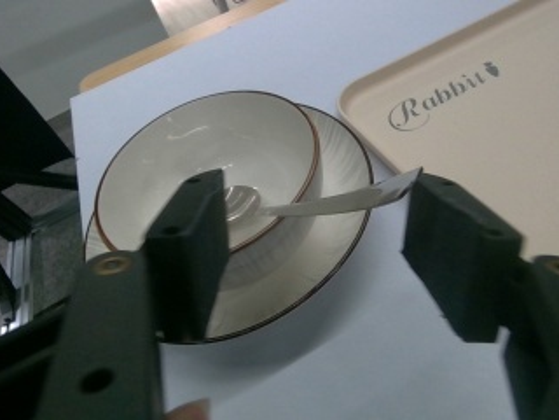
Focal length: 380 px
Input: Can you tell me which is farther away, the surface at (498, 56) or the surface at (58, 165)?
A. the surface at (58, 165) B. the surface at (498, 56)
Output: A
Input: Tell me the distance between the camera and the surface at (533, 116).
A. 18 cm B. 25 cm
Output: B
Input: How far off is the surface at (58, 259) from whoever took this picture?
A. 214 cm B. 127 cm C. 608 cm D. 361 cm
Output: B
